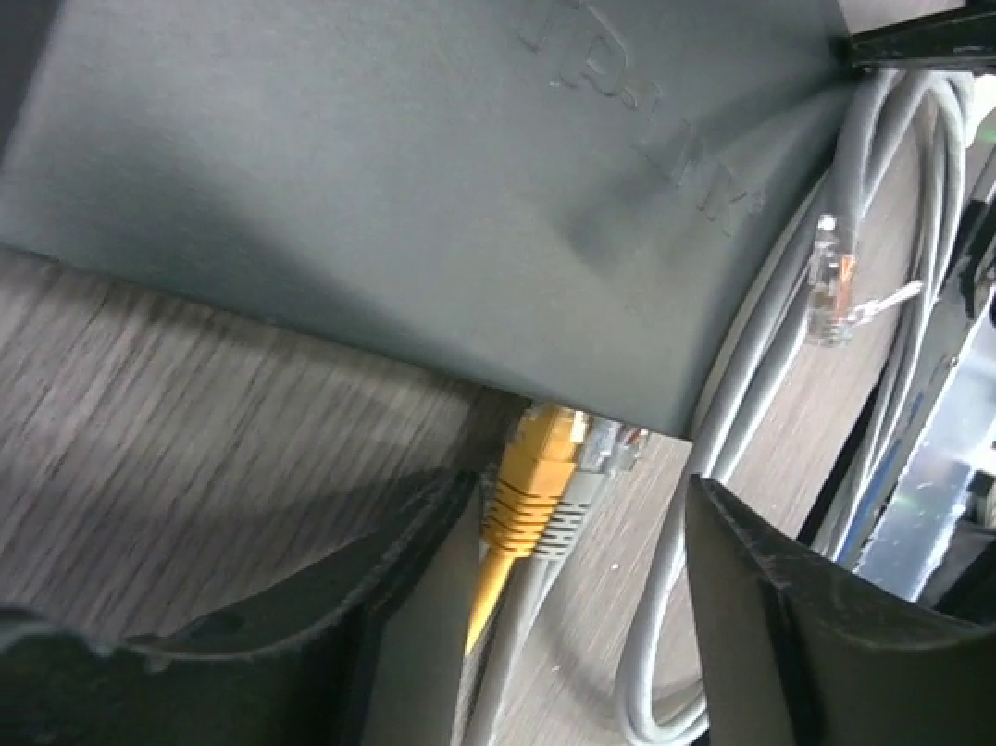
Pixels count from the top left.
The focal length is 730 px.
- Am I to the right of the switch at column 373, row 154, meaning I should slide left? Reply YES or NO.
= YES
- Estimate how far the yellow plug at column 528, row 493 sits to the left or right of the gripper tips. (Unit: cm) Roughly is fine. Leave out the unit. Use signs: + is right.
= -1
